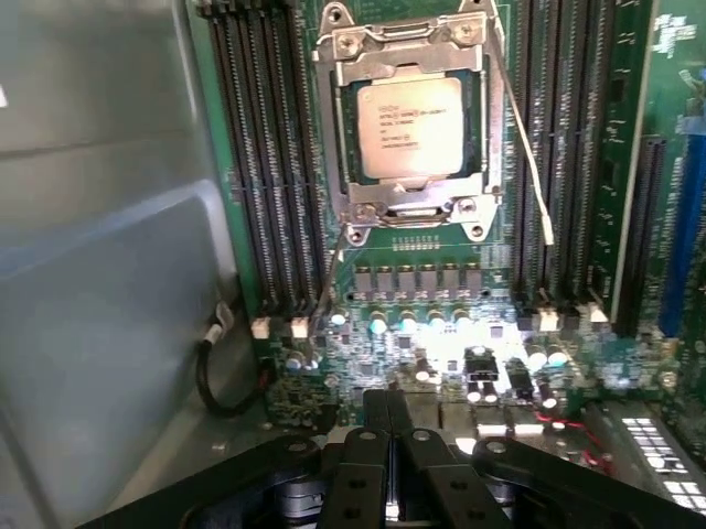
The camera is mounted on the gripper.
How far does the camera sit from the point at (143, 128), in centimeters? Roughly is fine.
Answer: 16
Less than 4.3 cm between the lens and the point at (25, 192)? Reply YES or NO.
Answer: NO
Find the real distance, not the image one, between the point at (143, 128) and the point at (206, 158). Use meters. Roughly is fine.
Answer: 0.05
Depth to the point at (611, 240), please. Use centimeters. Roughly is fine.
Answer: 17
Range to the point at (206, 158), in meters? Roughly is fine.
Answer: 0.20
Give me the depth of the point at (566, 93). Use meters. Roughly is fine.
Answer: 0.17
